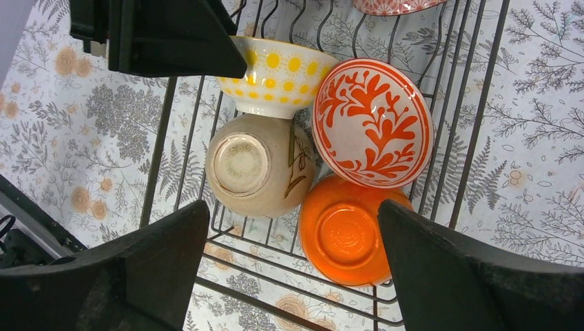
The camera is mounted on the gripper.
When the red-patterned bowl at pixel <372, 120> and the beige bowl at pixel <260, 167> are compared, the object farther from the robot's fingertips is the red-patterned bowl.
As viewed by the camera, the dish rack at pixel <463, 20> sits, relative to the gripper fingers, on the right.
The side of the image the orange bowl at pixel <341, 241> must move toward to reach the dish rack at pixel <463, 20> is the right.
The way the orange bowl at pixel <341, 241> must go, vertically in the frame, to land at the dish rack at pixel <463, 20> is up.
